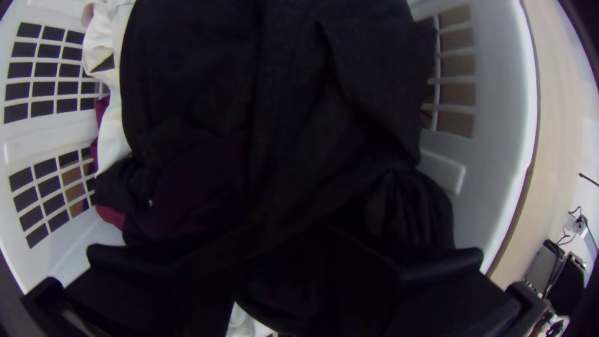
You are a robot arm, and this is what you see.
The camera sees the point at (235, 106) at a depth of 8.9 cm.
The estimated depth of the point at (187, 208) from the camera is 9.5 cm.
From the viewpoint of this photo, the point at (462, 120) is 10.1 cm away.
